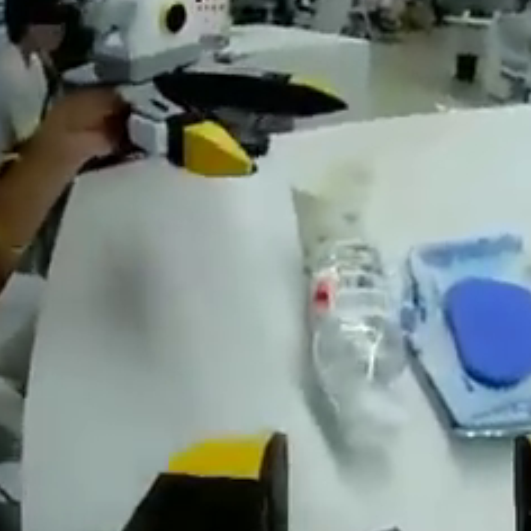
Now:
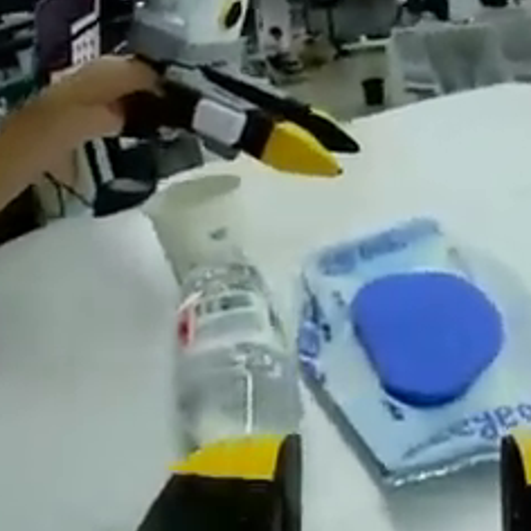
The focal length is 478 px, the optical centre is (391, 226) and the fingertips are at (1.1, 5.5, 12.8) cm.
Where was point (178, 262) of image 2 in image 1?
[307, 231]
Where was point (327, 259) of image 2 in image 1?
[429, 253]
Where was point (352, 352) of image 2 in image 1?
[441, 333]
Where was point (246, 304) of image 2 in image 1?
[375, 286]
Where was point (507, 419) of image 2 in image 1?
out of view
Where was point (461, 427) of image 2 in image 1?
[514, 406]
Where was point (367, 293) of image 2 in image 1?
[458, 289]
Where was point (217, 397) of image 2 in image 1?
[351, 355]
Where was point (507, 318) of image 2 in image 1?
out of view
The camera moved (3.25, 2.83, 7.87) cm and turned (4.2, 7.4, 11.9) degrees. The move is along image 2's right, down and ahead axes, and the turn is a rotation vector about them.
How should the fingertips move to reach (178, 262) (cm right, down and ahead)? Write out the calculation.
Same point in image 1: (307, 231)
Lens distortion: too large to triangulate
Depth by eye ≈ 29.3 cm
Right of the camera ≈ -14.1 cm
Down from the camera ≈ 2.4 cm
Offset = (right, down, depth) - fingertips = (-14.1, 2.4, 29.3) - (1.1, 5.5, 12.8) = (-15.2, -3.1, 16.5) cm
Between the fingers? no
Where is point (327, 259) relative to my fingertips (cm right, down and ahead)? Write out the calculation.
Same point in image 1: (429, 253)
Lens distortion: small
Corrected for the turn = (429, 253) rotated by (-4.2, -7.4, -11.9) degrees = (376, 286)
Shift in x = 376 - 327 = 49 px
Pixels from centre = 376 - 391 = -15 px
Depth = (focal length × move right - pixels from centre × move ahead) / shift = (478 × 3.25 - (-15) × 7.87) / 49 = (1553.5 - (-118.05)) / 49 = 1671.55 / 49 = 34.1 cm
Right of the camera = (x - centre x) × depth / focal length = (327 - 391) × 34.1 / 478 = -4.6 cm
Down from the camera = (y - centre y) × depth / focal length = (259 - 226) × 34.1 / 478 = 2.4 cm
Offset = (right, down, depth) - fingertips = (-4.6, 2.4, 34.1) - (1.1, 5.5, 12.8) = (-5.7, -3.1, 21.3) cm
Between the fingers? no
